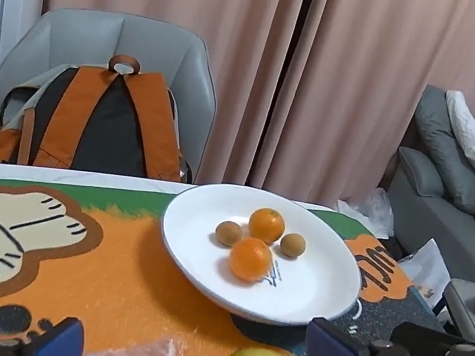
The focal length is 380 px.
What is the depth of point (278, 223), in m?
0.405
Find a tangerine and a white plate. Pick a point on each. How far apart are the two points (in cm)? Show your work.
Tangerine: pixel (250, 256), depth ≈ 34.6 cm
White plate: pixel (316, 284), depth ≈ 38.0 cm
Difference in the image plane ≈ 8.1 cm
Depth difference = 38.0 − 34.6 = 3.4 cm
Total distance = √(difference in the image plane² + depth difference²) = √(8.1² + 3.4²) = 8.8 cm
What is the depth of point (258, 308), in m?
0.333
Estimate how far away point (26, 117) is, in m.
0.609
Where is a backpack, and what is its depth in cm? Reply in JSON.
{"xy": [90, 119], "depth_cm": 64.8}
